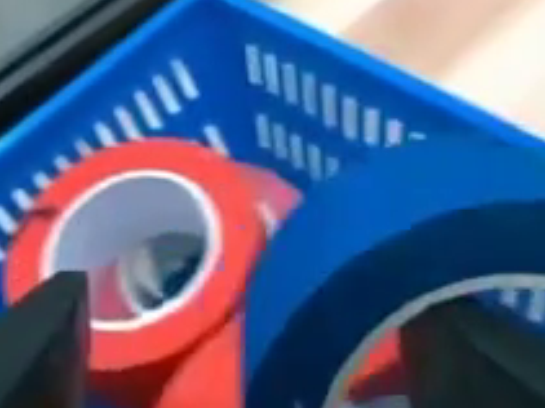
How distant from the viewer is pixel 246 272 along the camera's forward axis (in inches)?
7.28

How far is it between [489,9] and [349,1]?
0.051 m

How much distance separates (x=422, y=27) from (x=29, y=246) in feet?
0.550

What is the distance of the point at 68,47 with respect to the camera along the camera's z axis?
0.305 m

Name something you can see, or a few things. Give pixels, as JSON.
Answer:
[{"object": "blue tape roll", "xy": [494, 210]}]

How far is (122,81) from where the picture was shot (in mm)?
225

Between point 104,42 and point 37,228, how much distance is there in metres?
0.129

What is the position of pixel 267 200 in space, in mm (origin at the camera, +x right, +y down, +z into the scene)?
(-2, -1, 206)

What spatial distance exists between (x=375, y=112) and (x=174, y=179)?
50 mm

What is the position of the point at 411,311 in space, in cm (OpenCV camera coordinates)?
(1.6, 1.3, 10.5)

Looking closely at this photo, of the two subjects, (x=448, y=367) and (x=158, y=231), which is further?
(x=158, y=231)

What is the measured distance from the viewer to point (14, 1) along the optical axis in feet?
5.429

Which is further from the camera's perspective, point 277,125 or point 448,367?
point 277,125

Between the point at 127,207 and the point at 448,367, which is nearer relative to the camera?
the point at 448,367

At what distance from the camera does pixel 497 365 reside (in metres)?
0.083

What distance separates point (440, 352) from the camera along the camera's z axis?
9.5cm

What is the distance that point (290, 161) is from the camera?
237 mm

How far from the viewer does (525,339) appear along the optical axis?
8.9 cm
